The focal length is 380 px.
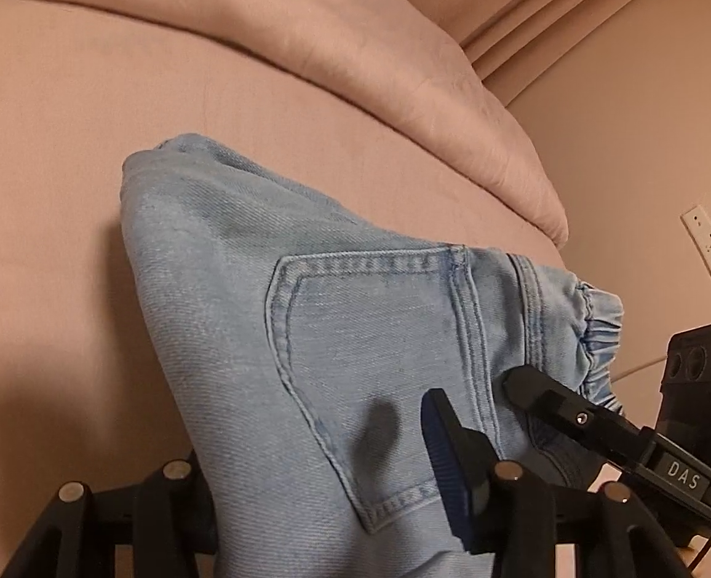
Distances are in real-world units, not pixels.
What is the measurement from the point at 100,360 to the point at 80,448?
42 mm

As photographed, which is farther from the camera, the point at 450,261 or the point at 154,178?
the point at 450,261

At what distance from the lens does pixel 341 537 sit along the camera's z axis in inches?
3.93

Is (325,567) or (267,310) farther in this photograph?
(267,310)

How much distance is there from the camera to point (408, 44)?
0.573m

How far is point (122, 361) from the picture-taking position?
0.479 ft

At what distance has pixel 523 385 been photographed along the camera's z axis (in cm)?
17.6

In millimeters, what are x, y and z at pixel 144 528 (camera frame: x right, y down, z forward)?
(-44, 50, 59)

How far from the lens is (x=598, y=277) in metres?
0.996

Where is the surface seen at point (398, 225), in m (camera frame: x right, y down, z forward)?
(0.042, -0.063, 0.372)

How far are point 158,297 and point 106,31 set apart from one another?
0.321 m

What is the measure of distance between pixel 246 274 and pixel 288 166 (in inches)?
7.45

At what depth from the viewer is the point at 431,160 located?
1.730ft

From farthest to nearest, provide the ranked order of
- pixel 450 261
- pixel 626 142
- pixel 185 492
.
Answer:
pixel 626 142 → pixel 450 261 → pixel 185 492

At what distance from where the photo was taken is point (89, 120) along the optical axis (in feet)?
0.622

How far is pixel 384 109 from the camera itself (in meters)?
0.454

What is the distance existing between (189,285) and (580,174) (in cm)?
132.9
